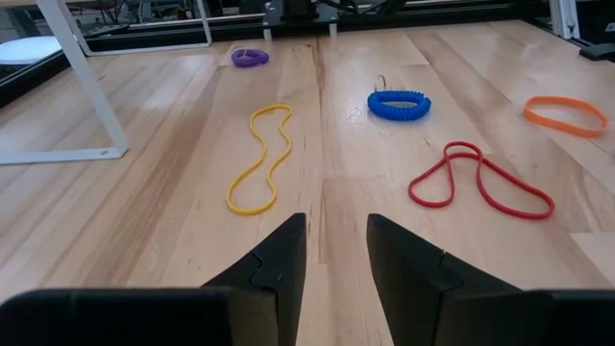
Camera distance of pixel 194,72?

16.6in

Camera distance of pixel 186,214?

8.3in

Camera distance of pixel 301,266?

3.6in

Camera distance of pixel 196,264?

7.0in

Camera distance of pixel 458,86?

13.0in

